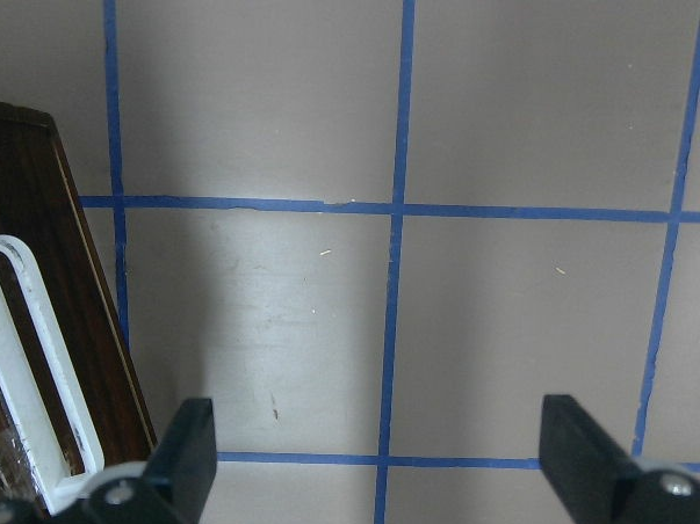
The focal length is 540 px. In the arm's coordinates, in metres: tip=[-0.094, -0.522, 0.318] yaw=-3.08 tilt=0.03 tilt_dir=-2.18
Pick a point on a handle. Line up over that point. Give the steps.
Handle: pixel (58, 487)
Going straight down, the gripper lands at: (351, 255)
Offset right in the picture ≈ -0.187 m
Offset up in the picture ≈ -0.118 m
Picture right, in the arm's axes = (cos(yaw), sin(yaw)) = (cos(-3.08), sin(-3.08)) = (-0.998, -0.062)
Picture up, in the arm's axes = (-sin(yaw), cos(yaw)) = (0.062, -0.998)
Move = offset right × picture right + offset up × picture up = -0.187 × (-0.998, -0.062) + (-0.118) × (0.062, -0.998) = (0.179, 0.129) m
Goal = tip + move = (-0.094, -0.522) + (0.179, 0.129) = (0.085, -0.393) m
Length of the move = √(0.179² + 0.129²) = 0.221 m
Already lined up (within 0.02 m)? 0.221 ≥ 0.02, so no
